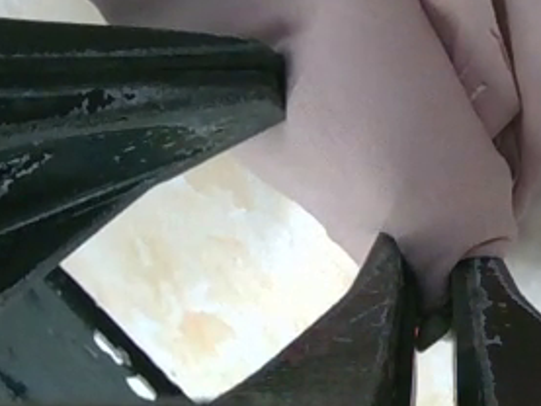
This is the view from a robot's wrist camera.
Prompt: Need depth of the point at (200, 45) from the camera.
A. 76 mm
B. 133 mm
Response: B.

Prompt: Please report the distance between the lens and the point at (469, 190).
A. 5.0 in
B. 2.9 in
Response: A.

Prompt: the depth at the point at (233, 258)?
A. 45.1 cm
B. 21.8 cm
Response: B.

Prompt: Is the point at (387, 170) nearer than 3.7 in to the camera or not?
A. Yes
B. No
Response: B.

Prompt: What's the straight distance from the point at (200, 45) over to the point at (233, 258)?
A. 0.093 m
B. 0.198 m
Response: A.

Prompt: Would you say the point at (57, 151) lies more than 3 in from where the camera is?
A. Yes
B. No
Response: A.

